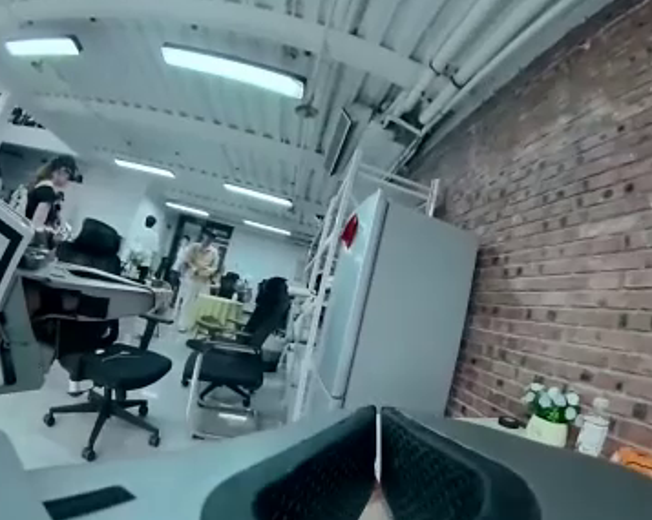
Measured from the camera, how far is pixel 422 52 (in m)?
1.707

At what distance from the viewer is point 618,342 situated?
476mm

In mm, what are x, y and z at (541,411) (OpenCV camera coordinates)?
(602, 438, 574)

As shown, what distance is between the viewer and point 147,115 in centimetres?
340.8

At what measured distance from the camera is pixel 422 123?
1906 millimetres

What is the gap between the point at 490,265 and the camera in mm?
1138

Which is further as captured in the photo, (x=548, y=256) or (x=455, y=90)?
(x=455, y=90)

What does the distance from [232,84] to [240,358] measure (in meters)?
2.654

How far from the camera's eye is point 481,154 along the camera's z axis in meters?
1.434

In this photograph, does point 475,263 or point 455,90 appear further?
point 455,90

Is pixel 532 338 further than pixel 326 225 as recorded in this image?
No

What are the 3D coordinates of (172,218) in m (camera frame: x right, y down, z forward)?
(-2.646, -0.729, 4.622)

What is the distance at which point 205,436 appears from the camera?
1.538 meters

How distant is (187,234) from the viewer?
14.896 ft

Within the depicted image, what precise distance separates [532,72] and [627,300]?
131.6cm

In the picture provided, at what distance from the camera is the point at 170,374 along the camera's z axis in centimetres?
238.8

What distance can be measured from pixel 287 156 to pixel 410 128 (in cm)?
211.0

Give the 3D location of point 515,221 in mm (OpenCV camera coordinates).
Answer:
(823, -182, 1032)

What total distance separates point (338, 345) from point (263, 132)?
3246 mm

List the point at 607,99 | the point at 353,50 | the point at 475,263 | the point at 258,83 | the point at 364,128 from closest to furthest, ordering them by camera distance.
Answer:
1. the point at 607,99
2. the point at 475,263
3. the point at 353,50
4. the point at 258,83
5. the point at 364,128

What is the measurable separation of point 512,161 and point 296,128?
2.667m

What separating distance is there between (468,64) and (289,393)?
9.034 feet

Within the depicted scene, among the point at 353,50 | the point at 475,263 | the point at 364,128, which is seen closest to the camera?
the point at 475,263
